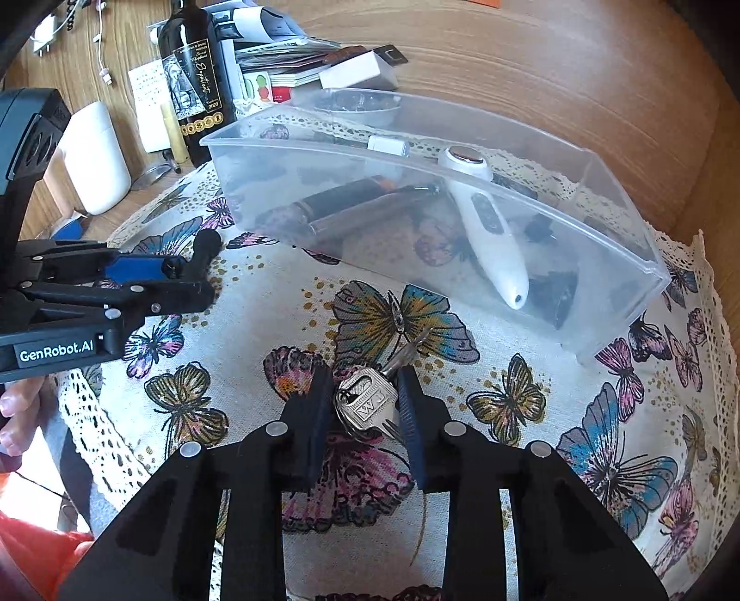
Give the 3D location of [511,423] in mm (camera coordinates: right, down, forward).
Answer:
(68, 54, 112)

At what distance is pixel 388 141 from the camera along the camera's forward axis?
19.9cm

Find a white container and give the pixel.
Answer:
(95, 157)

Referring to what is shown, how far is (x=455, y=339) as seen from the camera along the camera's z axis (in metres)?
0.138

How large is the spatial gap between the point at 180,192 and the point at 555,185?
39.1 centimetres

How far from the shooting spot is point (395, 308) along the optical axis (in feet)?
0.488

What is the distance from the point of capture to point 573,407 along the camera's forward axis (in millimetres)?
112

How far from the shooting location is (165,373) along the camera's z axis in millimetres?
123

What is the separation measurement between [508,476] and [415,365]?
0.073m

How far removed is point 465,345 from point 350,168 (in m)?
0.100

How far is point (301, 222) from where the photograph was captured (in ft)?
0.515

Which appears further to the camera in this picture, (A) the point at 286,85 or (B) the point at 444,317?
(A) the point at 286,85

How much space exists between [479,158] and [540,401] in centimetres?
17.5

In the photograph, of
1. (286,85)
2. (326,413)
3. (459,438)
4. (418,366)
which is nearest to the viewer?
(459,438)

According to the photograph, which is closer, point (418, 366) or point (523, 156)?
point (418, 366)

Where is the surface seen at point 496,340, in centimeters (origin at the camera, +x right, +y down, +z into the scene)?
(7.0, 1.7, 13.8)

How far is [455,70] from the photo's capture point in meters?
0.243

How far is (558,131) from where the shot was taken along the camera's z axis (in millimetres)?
237
